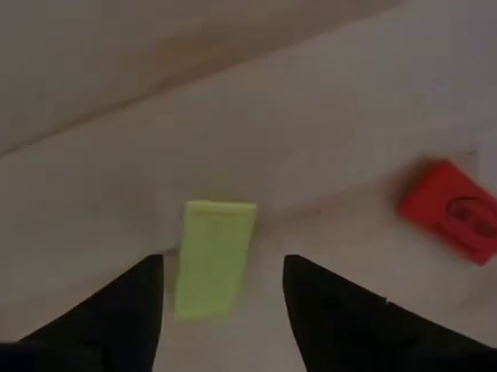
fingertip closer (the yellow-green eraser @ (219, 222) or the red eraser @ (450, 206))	the yellow-green eraser
